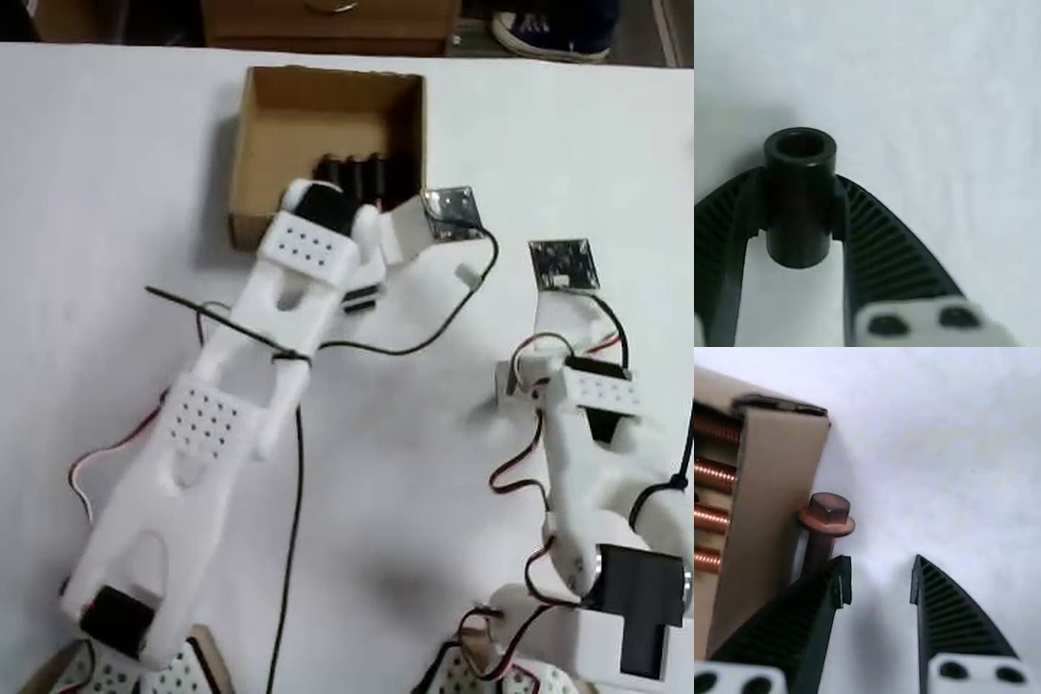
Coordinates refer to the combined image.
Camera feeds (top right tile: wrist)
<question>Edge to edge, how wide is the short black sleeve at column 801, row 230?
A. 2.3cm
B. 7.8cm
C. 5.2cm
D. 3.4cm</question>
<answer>A. 2.3cm</answer>
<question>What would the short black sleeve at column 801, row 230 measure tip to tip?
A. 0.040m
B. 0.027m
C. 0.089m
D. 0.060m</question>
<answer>A. 0.040m</answer>
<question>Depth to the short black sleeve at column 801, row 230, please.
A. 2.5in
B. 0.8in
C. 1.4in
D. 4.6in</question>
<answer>D. 4.6in</answer>
